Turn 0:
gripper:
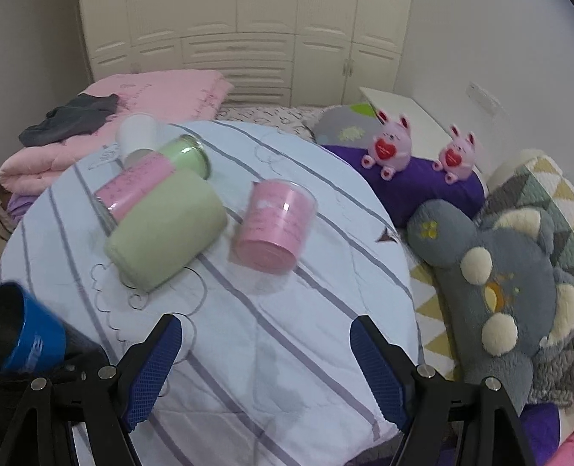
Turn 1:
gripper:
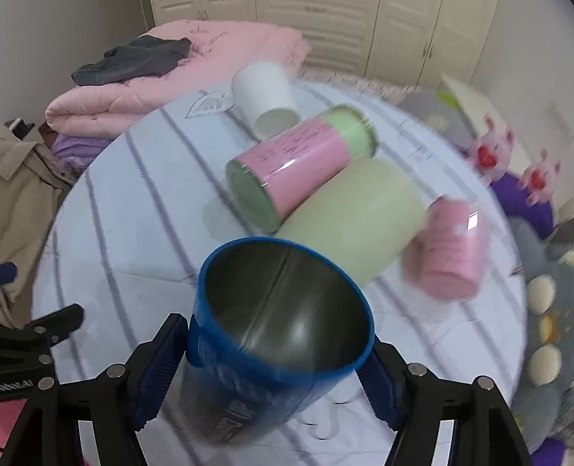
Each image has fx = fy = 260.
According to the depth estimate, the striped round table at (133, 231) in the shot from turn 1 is 21.7 centimetres from the camera.
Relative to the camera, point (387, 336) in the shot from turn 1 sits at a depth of 18.3 centimetres.
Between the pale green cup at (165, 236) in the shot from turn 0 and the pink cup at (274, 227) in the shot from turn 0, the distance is 9.1 centimetres.
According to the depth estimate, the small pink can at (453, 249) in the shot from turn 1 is 17.3 centimetres from the camera.
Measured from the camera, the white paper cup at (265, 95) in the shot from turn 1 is 25.3 centimetres away.
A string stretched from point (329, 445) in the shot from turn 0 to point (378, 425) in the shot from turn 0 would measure 4.6 centimetres.
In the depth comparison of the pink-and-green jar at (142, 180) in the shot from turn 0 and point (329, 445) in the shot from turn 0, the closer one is point (329, 445) in the shot from turn 0.
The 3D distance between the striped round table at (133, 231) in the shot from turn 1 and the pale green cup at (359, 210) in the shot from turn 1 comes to 19.7 centimetres.
